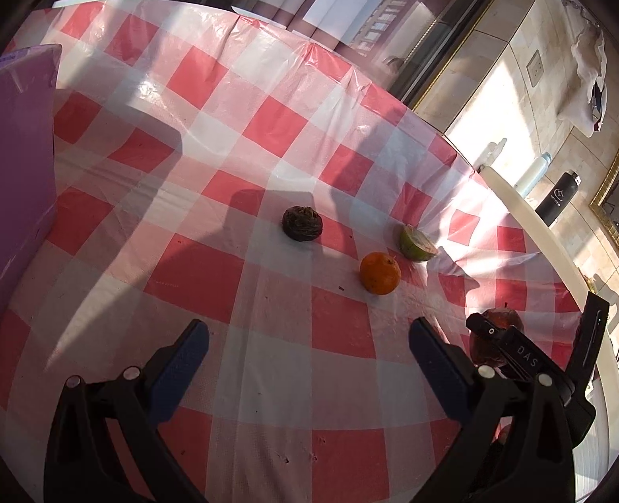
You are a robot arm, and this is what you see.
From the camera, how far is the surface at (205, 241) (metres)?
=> 0.172 metres.
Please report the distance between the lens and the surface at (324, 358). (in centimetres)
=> 15.5 centimetres.
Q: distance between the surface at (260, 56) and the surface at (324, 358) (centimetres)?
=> 28.9 centimetres.
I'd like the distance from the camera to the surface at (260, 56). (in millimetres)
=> 195 millimetres.
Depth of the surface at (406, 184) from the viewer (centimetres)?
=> 32.0 centimetres.
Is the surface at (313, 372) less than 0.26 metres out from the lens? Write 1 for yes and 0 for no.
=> 1
